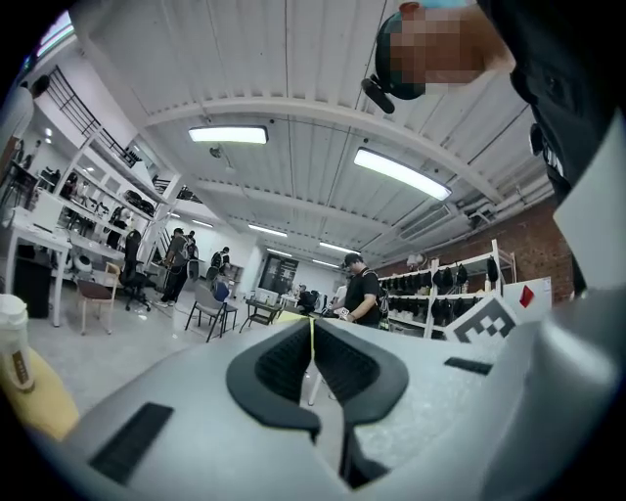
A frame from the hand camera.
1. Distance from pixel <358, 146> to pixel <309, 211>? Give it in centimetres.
173.0 centimetres.
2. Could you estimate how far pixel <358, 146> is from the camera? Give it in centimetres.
154.6 centimetres.
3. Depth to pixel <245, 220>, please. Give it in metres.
4.378 metres.
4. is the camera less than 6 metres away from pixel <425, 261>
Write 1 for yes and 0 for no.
1
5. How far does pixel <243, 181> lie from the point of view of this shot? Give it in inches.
108.4 inches.
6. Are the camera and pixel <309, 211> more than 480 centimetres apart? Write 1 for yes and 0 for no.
0
